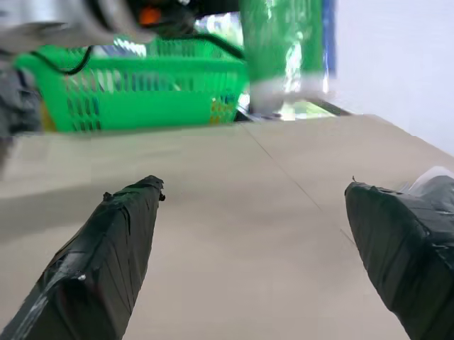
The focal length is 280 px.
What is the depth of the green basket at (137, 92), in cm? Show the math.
True size ~ 35.5 cm
Edge pixels: (41, 93), (241, 92)
Apparent size = sqrt((241 - 41)**2 + (93 - 92)**2) = 200 px
Distance from the camera = focal length * true size / apparent size = 280 * 35.5 / 200 = 49.7 cm
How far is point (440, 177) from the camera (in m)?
0.413
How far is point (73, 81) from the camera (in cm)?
43.9
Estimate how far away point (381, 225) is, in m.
0.076
